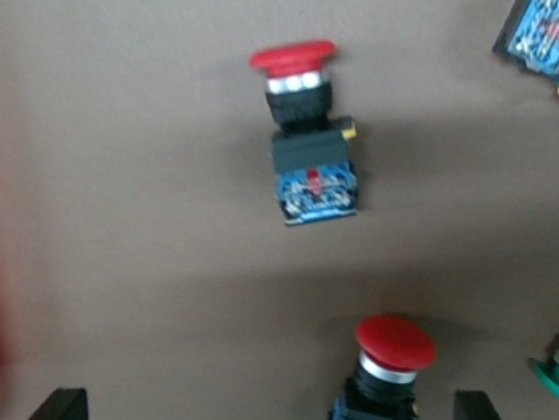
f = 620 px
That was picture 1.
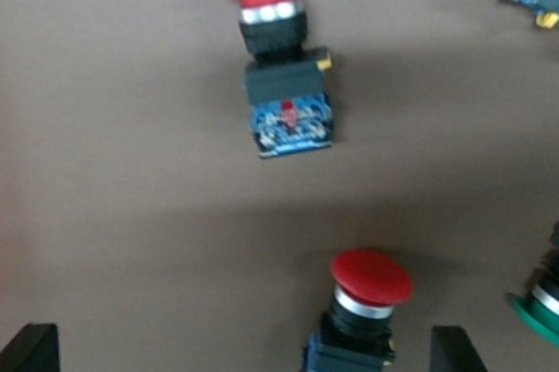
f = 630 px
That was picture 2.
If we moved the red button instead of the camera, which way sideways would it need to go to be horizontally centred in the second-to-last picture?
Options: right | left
left
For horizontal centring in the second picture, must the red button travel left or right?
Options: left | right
left
